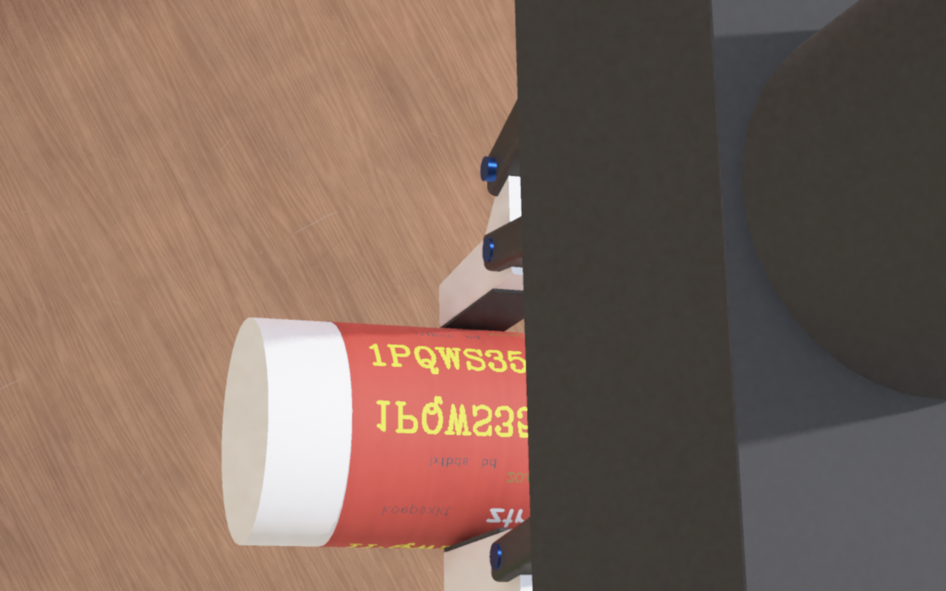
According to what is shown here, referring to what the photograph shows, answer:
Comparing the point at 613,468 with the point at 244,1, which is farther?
the point at 244,1

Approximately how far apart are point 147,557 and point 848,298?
1.182 m

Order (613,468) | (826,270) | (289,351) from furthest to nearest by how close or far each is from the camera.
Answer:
1. (289,351)
2. (613,468)
3. (826,270)

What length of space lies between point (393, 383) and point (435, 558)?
101.1cm

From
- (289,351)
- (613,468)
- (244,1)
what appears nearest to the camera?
(613,468)

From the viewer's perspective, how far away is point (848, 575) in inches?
7.52

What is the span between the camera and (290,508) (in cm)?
31.7

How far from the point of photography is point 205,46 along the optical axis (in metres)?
1.316

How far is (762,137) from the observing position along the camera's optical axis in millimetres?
192

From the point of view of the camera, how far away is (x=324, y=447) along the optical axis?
0.314m

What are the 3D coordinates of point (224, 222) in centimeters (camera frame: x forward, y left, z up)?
(131.6, 18.3, 5.4)

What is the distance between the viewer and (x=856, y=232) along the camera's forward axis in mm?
176

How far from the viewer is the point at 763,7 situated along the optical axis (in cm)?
20.5

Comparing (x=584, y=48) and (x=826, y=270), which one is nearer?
(x=826, y=270)

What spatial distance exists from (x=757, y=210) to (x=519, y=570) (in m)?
0.119

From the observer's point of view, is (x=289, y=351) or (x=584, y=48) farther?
(x=289, y=351)

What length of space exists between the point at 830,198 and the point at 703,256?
0.081ft

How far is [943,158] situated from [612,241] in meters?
0.069

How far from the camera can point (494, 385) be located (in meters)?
0.328

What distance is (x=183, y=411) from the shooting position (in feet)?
4.318

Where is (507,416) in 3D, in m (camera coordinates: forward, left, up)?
(0.326, -0.006, -0.022)

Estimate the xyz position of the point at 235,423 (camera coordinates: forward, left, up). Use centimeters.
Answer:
(33.9, 4.5, -2.4)
